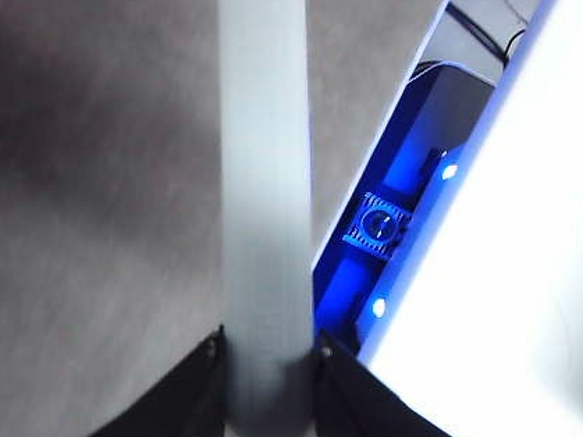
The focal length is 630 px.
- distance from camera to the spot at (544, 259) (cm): 27.8
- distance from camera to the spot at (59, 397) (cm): 25.8
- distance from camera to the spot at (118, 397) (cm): 26.1
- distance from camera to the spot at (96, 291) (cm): 26.0
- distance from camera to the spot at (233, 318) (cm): 11.6
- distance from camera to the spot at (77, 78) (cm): 25.8
